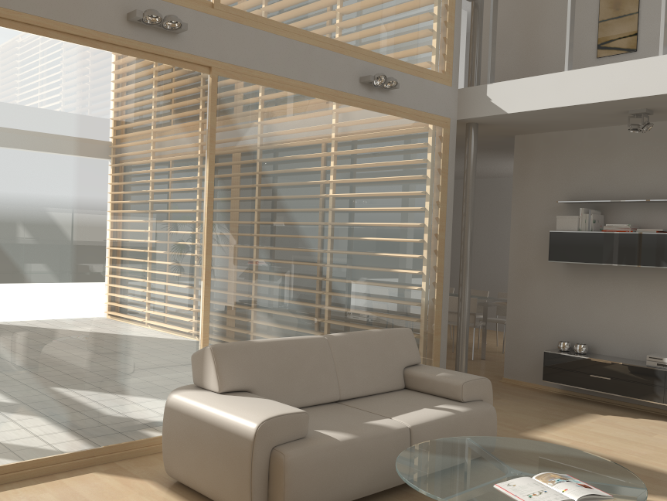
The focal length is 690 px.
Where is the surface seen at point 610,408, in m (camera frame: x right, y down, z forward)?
(2.62, 1.49, 6.38)

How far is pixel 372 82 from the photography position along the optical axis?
5.74 metres

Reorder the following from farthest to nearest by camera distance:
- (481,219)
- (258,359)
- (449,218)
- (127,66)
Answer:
(481,219), (449,218), (127,66), (258,359)

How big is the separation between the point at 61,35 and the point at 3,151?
0.78 m

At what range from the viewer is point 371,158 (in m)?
5.90

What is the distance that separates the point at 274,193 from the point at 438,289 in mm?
2161

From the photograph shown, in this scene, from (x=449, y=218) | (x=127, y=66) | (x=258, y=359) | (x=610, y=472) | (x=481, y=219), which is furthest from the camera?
(x=481, y=219)

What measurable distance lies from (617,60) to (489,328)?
6383 mm

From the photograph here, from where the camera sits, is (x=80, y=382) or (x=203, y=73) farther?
(x=203, y=73)

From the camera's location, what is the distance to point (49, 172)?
4.11 m

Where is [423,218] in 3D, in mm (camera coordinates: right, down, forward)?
(839, -300, 6395)

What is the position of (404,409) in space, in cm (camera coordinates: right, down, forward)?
(45, 101, 432)

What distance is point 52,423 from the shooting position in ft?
13.7

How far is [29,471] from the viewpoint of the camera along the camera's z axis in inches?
160

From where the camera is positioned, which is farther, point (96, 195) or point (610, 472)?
point (96, 195)

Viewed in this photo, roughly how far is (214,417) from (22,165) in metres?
1.84

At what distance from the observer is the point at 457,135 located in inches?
301

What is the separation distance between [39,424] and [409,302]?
3.34 m

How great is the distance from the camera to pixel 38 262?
408 centimetres

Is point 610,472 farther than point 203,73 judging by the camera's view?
No

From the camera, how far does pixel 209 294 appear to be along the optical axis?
4.86m

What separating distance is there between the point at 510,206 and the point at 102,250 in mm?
8820

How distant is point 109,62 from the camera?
4337mm
